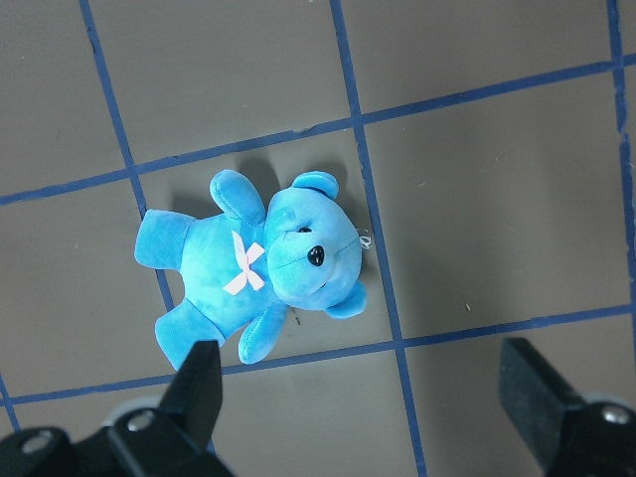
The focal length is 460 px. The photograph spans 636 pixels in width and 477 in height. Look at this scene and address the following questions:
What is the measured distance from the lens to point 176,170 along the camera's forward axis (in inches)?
18.54

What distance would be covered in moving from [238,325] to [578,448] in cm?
36.8

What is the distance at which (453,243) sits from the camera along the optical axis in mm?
454

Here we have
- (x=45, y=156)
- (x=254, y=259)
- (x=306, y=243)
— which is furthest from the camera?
(x=45, y=156)

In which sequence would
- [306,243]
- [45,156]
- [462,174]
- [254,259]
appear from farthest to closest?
[45,156], [462,174], [254,259], [306,243]

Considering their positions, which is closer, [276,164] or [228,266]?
[228,266]

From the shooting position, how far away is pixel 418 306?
1.531ft

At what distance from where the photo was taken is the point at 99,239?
0.492 m

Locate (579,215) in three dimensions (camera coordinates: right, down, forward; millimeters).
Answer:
(246, -21, 438)

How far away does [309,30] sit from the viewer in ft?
1.435

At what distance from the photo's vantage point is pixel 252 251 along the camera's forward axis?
0.415m

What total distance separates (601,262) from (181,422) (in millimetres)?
451

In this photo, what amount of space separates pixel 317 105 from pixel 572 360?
358 mm

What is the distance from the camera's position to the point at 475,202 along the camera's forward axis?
0.446 metres

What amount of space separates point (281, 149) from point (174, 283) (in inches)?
7.23

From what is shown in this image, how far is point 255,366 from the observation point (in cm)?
49.7

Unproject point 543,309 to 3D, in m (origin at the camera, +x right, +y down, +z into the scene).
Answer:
(0.218, 0.071, 0.454)

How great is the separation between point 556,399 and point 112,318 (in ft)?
1.610

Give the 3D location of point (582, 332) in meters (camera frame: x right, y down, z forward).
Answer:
(0.257, 0.094, 0.453)

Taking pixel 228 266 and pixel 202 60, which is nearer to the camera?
pixel 228 266

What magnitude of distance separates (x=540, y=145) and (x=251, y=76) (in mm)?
283

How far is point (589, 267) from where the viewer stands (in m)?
0.444

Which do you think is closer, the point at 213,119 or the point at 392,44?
the point at 392,44
